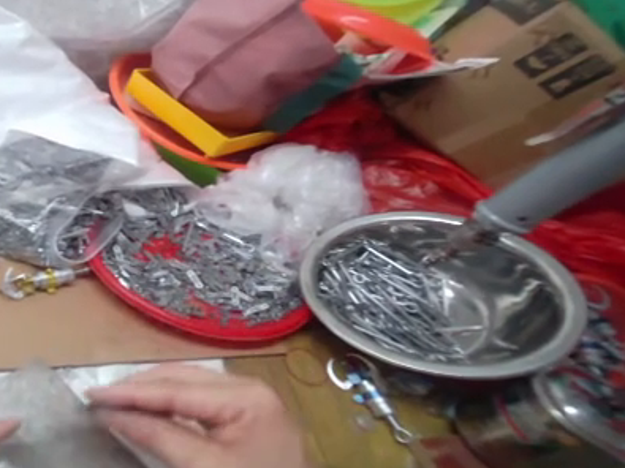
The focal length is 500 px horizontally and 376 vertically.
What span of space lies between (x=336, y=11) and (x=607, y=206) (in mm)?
432

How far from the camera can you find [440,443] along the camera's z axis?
44.6cm

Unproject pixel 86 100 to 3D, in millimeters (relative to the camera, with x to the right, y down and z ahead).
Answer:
(-214, -176, 450)

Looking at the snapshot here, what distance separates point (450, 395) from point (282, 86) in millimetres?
378

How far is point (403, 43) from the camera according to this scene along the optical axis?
535 mm

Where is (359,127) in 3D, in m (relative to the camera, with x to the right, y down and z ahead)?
(0.046, -0.161, 0.617)

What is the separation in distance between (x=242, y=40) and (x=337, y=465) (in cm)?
44.6

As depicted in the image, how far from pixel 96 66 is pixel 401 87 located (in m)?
0.320

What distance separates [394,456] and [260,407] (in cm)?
24.0

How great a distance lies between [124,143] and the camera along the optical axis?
352 mm

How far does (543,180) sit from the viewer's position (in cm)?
34.0

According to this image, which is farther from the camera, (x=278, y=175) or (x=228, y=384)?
(x=278, y=175)

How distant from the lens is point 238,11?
425 millimetres

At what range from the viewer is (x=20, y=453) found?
0.219 metres

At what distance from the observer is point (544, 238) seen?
59.8 cm

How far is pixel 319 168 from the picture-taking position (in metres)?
0.533

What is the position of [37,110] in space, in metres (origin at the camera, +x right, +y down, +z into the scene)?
(-0.238, -0.150, 0.398)

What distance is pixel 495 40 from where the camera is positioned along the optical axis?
542 millimetres

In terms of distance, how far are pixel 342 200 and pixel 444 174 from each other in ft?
0.416
